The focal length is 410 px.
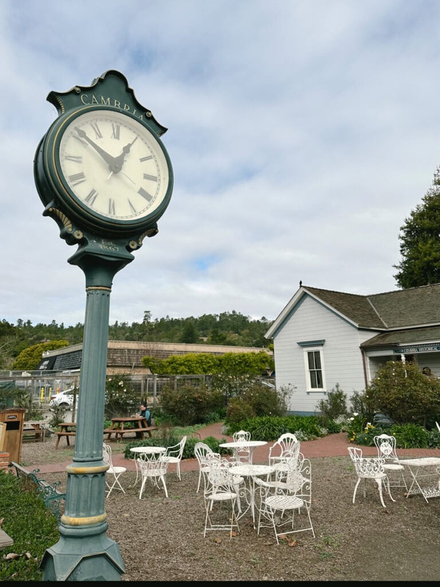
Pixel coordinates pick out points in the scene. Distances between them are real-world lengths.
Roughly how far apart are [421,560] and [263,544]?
1722 mm

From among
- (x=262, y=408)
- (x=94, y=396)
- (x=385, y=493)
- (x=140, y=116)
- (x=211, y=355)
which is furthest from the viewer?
(x=211, y=355)

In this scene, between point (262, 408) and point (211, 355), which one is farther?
point (211, 355)

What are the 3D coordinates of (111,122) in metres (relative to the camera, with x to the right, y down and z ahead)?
(-0.92, -1.45, 3.48)

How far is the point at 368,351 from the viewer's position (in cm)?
1645

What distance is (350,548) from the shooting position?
4.72m

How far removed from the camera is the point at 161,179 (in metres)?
3.71

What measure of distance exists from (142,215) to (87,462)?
1974mm

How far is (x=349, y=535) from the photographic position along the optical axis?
16.9 ft

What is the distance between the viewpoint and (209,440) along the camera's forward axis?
10.5 meters

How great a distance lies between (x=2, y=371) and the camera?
34.2m

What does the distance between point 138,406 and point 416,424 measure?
1136 centimetres

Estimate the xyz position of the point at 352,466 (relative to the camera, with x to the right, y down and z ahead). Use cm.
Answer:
(296, 388, 917)

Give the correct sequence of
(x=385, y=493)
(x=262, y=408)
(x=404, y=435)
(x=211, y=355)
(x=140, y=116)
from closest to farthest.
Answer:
(x=140, y=116), (x=385, y=493), (x=404, y=435), (x=262, y=408), (x=211, y=355)

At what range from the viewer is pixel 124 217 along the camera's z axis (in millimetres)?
3381

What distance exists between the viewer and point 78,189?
317 cm

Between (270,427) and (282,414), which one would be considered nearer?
(270,427)

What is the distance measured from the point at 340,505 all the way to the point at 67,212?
6003 mm

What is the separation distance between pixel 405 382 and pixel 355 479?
4.79 metres

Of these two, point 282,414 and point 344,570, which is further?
point 282,414

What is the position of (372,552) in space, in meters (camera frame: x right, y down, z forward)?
(1.71, 2.90, 4.59)

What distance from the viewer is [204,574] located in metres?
4.06

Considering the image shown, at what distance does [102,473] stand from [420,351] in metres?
14.5
